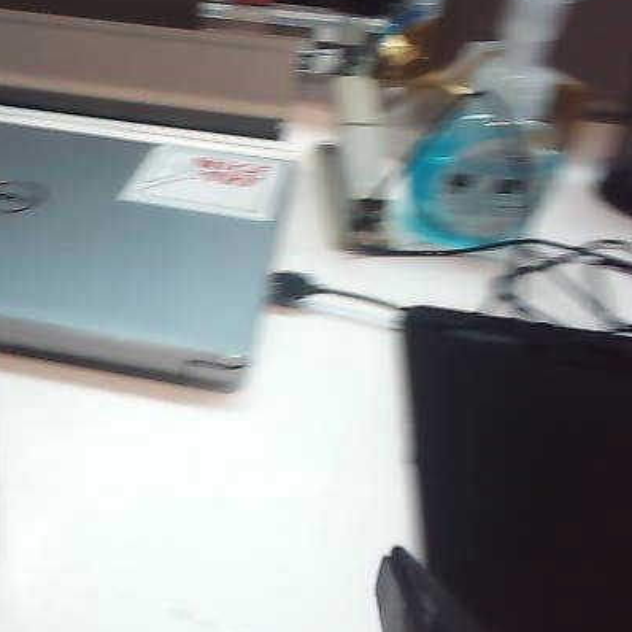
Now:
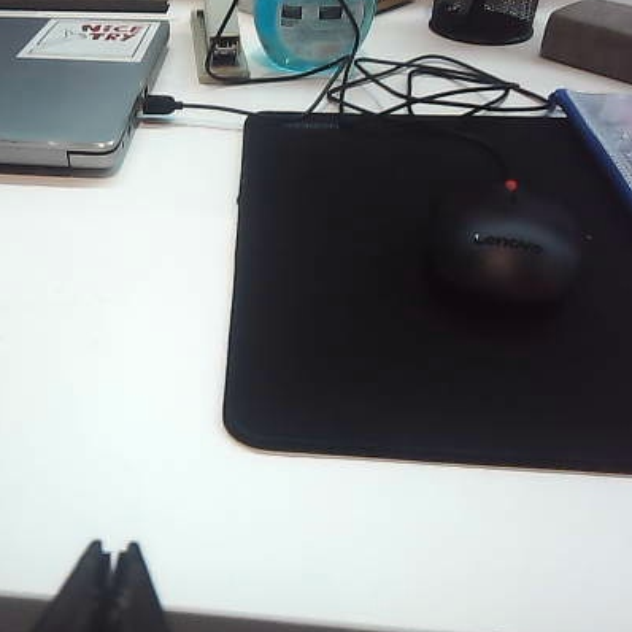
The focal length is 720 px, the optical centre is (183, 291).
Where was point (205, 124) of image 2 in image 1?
[348, 315]
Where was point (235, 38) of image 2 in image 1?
[385, 201]
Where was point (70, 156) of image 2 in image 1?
[188, 365]
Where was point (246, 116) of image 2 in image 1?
[403, 312]
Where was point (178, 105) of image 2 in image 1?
[315, 289]
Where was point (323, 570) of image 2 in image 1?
out of view
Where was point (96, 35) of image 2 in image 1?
[214, 175]
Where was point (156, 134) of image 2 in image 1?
[286, 323]
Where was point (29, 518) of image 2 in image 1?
out of view
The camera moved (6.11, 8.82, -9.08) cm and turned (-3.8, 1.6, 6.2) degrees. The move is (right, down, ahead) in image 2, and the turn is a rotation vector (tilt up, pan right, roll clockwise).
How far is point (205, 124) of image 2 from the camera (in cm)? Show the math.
Same point in image 1: (348, 315)
Lens distortion: small
With the camera's turn undone = (348, 315) rotated by (3.8, -1.6, -6.2) degrees = (326, 251)
Disparity in y = 251 − 124 = 127 px
Pixels from centre = 251 − 291 = -40 px
Depth = (focal length × move down − pixels from centre × move ahead) ÷ disparity = (720 × 8.82 − (-40) × (-9.08)) ÷ 127 = (6350.4 − 363.2) ÷ 127 = 5987.2 ÷ 127 = 47.1 cm
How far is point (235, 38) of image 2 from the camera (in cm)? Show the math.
Same point in image 1: (385, 201)
Lens distortion: small
With the camera's turn undone = (385, 201) rotated by (3.8, -1.6, -6.2) degrees = (352, 133)
Disparity in x = 352 − 235 = 117 px
Pixels from centre = 352 − 183 = 169 px
Depth = (focal length × move right − pixels from centre × move ahead) ÷ disparity = (720 × 6.11 − 169 × (-9.08)) ÷ 117 = (4399.2 − (-1534.52)) ÷ 117 = 5933.72 ÷ 117 = 50.7 cm
